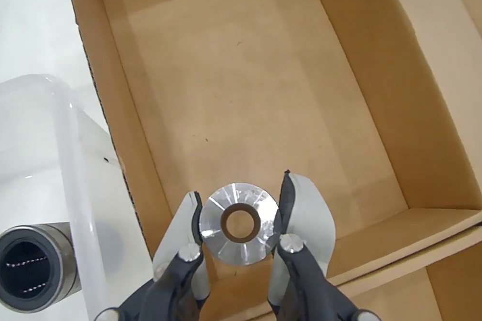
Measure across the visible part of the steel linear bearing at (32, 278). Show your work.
Real span ≈ 4.9 cm
Endpoints: (22, 225), (39, 310)
Apparent span = √((39 − 22)² + (310 − 225)²) = 87 px
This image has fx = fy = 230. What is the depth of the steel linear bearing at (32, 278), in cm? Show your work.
Depth = focal length × real span ÷ apparent span = 230 × 4.9 ÷ 87 = 13.0 cm
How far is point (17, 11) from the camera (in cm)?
21.5
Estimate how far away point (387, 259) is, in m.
0.14
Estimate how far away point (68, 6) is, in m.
0.22
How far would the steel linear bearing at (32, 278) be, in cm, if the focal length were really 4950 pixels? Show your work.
Depth = focal length × real span ÷ apparent span = 4950 × 4.9 ÷ 87 = 278.8 cm
